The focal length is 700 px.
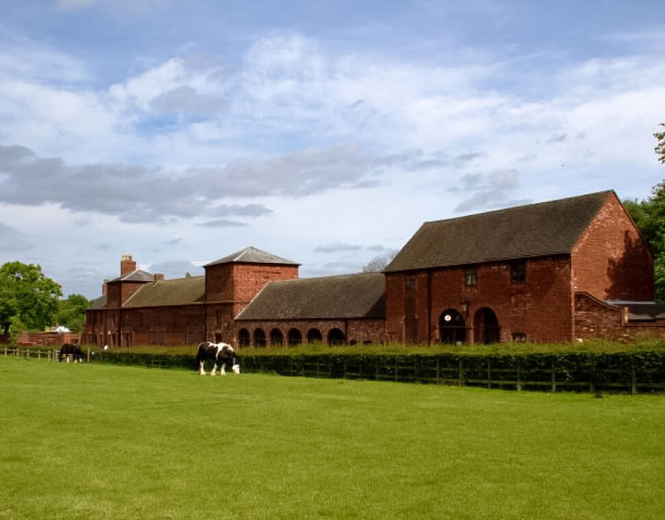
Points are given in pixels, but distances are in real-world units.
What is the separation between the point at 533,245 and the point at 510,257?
1369mm

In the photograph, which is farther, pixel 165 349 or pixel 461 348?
pixel 165 349

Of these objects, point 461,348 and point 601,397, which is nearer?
point 601,397

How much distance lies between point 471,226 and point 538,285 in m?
8.03

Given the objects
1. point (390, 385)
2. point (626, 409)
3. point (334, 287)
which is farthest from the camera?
point (334, 287)

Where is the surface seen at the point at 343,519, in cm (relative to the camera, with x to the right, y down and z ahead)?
(13, 314, 851)

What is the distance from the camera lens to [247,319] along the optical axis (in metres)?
58.5

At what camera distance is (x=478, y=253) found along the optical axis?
3962cm

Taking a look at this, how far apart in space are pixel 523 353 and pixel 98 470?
17.9m

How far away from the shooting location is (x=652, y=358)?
2248 cm

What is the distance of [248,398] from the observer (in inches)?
874

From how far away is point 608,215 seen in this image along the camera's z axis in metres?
36.8

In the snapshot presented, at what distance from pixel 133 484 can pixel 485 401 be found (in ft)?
43.7

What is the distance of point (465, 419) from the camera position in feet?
54.6

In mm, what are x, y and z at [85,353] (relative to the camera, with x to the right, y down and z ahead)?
(-20695, 7836, 59094)

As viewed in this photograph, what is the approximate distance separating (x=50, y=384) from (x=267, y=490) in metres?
20.7

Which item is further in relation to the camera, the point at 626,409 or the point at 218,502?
the point at 626,409

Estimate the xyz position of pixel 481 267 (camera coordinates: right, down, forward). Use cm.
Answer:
(826, 40, 3894)

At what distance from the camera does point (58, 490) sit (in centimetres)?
992

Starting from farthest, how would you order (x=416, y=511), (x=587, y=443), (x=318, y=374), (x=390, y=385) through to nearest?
(x=318, y=374), (x=390, y=385), (x=587, y=443), (x=416, y=511)

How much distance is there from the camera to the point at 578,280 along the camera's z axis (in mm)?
34625

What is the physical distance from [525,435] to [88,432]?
911cm

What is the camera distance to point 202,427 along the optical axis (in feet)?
51.2
